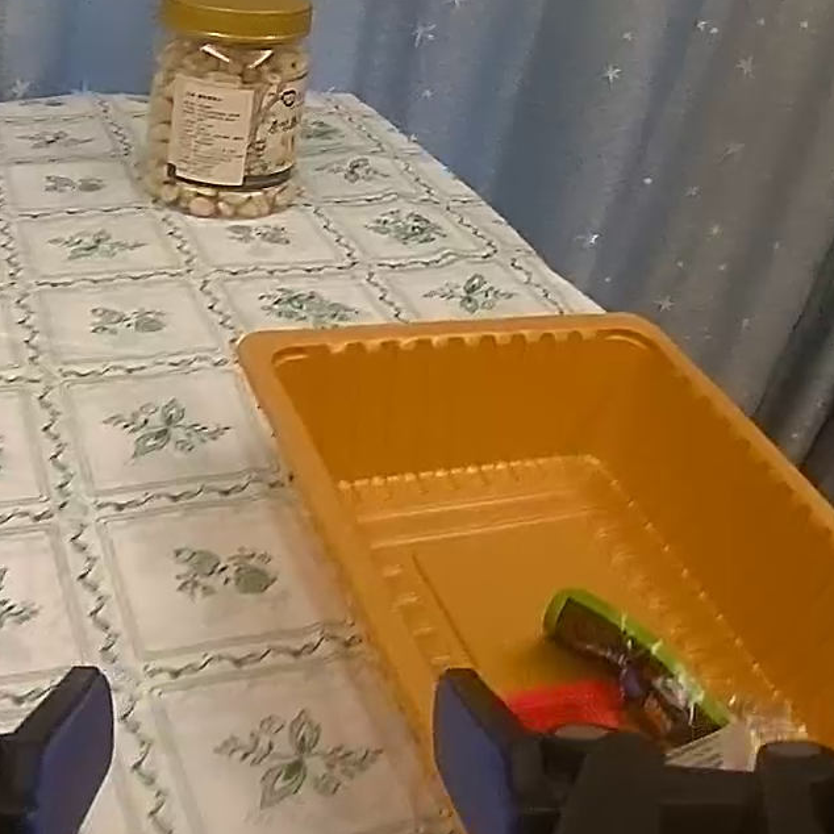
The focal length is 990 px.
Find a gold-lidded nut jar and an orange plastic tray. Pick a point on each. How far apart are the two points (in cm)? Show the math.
Gold-lidded nut jar: at (233, 48), depth ≈ 54.9 cm
Orange plastic tray: at (474, 468), depth ≈ 44.5 cm
Offset across the image ≈ 27.2 cm
Depth offset = 54.9 - 44.5 = 10.4 cm
Total distance = √(offset across the image² + depth offset²) = √(27.2² + 10.4²) = 29.1 cm
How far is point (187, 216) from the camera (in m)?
0.600
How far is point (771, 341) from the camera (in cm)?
129.0
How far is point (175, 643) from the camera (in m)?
0.345
